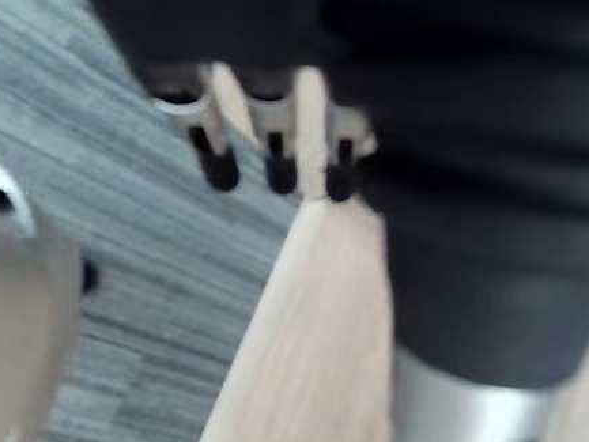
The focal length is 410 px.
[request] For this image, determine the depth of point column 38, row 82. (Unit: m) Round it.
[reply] 0.56 m
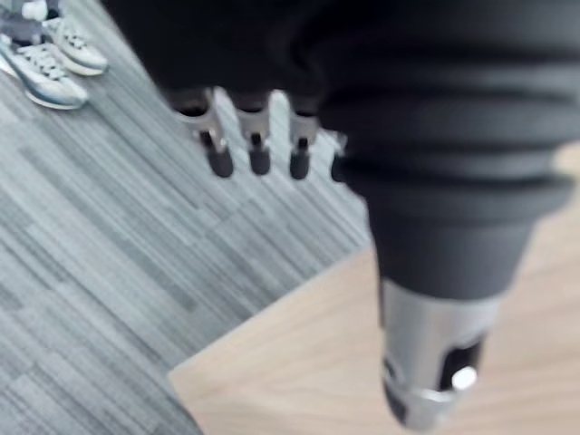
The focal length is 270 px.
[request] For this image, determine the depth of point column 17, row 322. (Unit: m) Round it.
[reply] 0.47 m
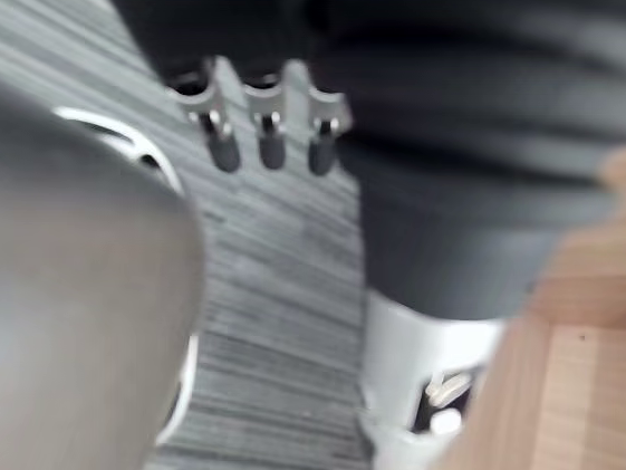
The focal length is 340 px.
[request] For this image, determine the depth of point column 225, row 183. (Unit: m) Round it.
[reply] 0.65 m
